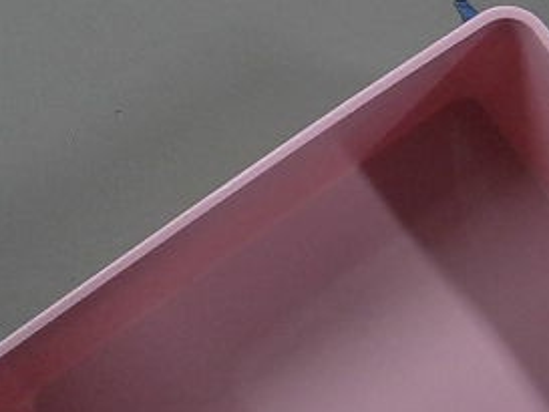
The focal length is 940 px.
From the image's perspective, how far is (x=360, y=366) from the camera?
379 millimetres

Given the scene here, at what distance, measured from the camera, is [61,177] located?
396 mm

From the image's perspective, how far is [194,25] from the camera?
0.395 metres

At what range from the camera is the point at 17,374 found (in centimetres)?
34.1

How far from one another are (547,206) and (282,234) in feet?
0.358

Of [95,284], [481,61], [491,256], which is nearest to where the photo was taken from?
[95,284]

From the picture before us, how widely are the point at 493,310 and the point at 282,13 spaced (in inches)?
5.95

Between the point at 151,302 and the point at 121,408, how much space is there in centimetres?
4.4

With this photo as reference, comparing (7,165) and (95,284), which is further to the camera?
(7,165)

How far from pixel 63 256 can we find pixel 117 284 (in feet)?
0.277

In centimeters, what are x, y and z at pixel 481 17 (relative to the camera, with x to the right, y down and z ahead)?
(6.5, -5.9, 28.6)

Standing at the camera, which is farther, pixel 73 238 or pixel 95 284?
pixel 73 238

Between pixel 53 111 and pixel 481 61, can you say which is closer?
pixel 481 61

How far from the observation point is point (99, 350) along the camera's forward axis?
0.388 meters

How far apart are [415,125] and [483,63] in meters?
0.055

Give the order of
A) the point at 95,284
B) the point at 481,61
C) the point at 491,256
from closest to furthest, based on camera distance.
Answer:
the point at 95,284 < the point at 481,61 < the point at 491,256

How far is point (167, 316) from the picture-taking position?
38.7 centimetres

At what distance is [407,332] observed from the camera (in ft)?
1.241

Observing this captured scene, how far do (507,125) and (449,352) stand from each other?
0.094 meters

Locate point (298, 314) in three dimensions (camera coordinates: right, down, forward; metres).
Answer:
(0.010, 0.043, 0.382)

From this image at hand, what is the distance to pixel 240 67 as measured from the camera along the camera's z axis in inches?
15.46

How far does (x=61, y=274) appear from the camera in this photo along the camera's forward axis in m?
0.395

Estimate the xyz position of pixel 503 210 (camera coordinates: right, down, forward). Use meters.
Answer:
(0.094, 0.002, 0.378)
